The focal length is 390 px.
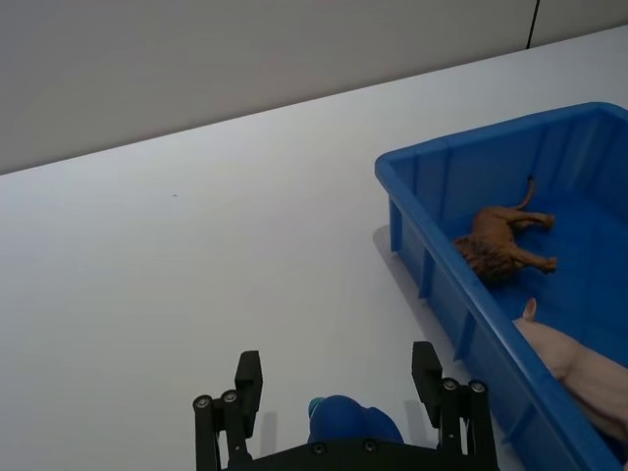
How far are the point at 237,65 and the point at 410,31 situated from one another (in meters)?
0.219

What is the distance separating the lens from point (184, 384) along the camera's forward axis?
0.749ft

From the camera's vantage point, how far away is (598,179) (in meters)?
0.280

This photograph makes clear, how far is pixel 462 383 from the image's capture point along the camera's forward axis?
0.212 metres

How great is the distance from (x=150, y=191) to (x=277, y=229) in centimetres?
14.0

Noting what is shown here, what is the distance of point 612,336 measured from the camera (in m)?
0.211

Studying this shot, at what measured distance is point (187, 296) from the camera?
27.2cm

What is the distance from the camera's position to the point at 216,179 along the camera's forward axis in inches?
14.58

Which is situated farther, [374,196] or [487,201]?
[374,196]

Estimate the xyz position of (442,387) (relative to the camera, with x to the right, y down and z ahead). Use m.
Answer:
(0.051, 0.063, 0.154)

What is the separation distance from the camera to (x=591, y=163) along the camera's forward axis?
0.282 meters

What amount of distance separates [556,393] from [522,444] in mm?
56

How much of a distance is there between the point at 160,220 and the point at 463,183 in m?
0.248

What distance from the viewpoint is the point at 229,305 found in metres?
0.265

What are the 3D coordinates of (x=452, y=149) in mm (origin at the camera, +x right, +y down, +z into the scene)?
(89, -52, 250)

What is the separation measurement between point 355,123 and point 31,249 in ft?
1.073

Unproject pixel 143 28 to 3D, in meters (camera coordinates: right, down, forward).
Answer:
(-0.177, -0.207, 0.394)

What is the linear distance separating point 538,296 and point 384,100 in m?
0.297

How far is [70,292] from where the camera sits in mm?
283

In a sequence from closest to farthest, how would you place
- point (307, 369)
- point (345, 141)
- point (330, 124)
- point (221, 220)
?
point (307, 369) → point (221, 220) → point (345, 141) → point (330, 124)

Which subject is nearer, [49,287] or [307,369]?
[307,369]

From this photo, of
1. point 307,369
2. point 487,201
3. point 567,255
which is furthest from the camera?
point 487,201

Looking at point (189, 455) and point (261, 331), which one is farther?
point (261, 331)
